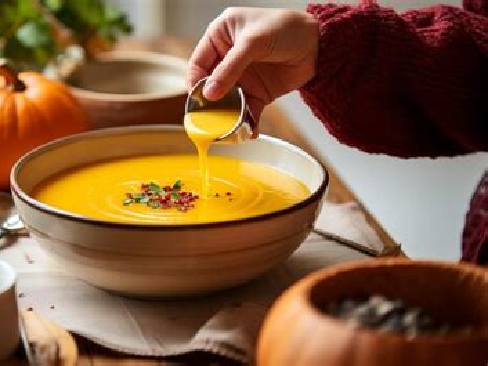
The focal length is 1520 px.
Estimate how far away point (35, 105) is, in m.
1.484
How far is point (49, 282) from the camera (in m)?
1.245
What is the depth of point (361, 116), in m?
1.359
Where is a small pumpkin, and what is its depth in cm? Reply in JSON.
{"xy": [7, 123], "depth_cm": 146.7}
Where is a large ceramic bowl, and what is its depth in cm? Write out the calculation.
Pixel: (163, 242)
Opposite edges: (20, 212), (310, 225)
Apparent size = sqrt((310 - 20)^2 + (225 - 212)^2) = 290 px
True size ≈ 22.3 cm
Depth = focal length * true size / apparent size = 1520 * 22.3 / 290 = 116.9 cm
